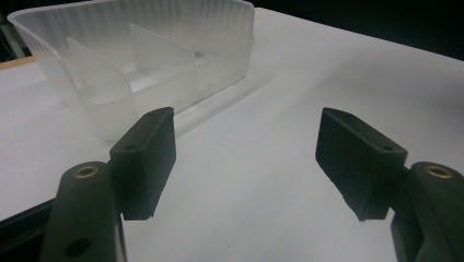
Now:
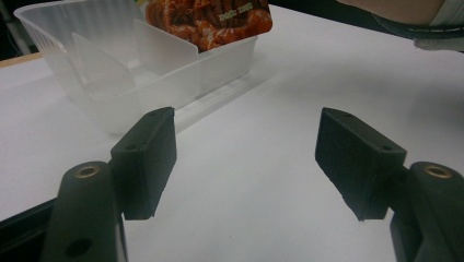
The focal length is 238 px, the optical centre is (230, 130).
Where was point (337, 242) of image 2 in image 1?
[338, 251]
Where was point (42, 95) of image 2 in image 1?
[35, 100]
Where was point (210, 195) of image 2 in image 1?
[208, 203]
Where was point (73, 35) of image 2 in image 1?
[68, 40]
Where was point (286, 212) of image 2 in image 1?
[285, 220]
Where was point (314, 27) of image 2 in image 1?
[310, 32]
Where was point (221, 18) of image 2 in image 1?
moved
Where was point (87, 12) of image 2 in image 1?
[82, 16]
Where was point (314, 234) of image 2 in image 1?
[315, 242]
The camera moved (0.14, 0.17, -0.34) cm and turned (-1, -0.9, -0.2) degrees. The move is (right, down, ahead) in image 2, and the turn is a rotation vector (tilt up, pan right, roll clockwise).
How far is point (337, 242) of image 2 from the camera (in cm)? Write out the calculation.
Same point in image 1: (338, 251)
Lens distortion: small
Without the rotation = (338, 251) rotated by (1, 0.9, 0.2) degrees = (341, 247)
Parallax in y = 247 − 242 = 5 px, too small to triangulate
Depth by eye ≈ 16.4 cm
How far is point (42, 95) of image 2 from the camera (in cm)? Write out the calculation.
Same point in image 1: (35, 100)
Lens distortion: small
Without the rotation = (35, 100) rotated by (1, 0.9, 0.2) degrees = (41, 96)
Parallax in x = 41 − 42 = -1 px, too small to triangulate
Depth by eye ≈ 28.2 cm
